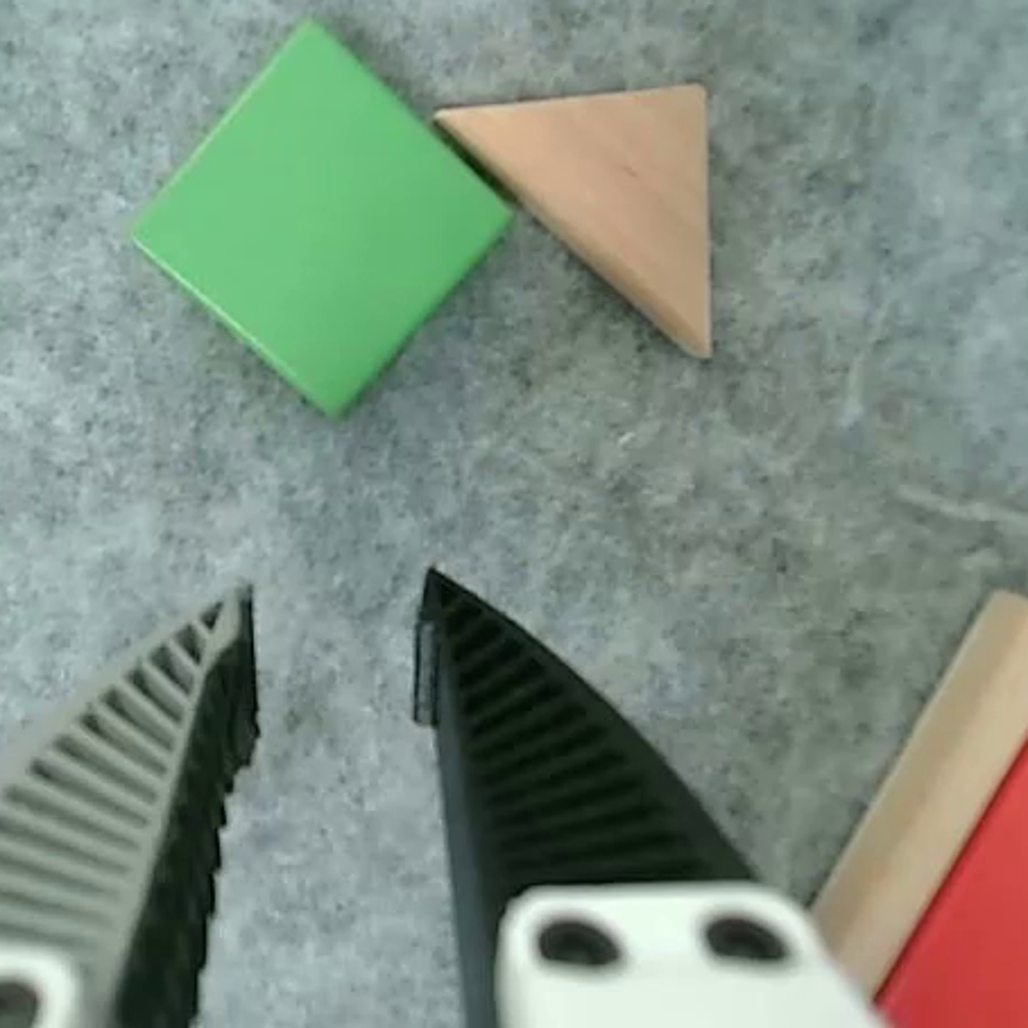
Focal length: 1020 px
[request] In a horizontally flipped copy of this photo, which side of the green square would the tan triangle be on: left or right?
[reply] left
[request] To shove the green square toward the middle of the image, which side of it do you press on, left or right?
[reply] left
